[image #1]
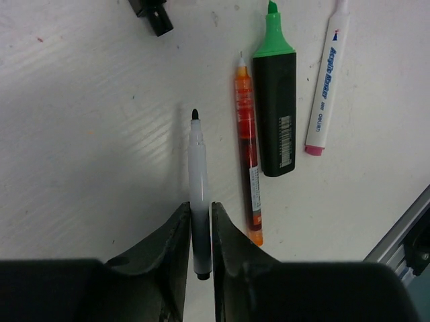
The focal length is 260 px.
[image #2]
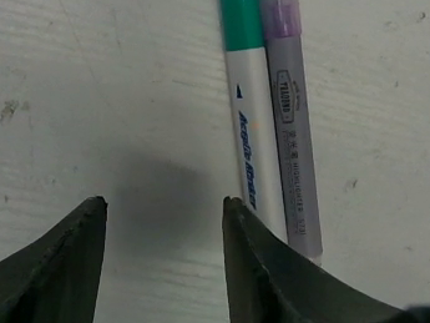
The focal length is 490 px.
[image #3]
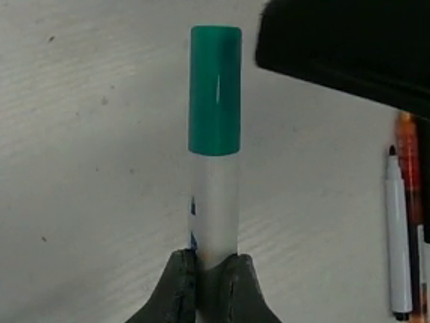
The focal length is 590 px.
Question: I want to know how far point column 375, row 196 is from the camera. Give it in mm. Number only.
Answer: 293

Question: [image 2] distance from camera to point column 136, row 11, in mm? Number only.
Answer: 154

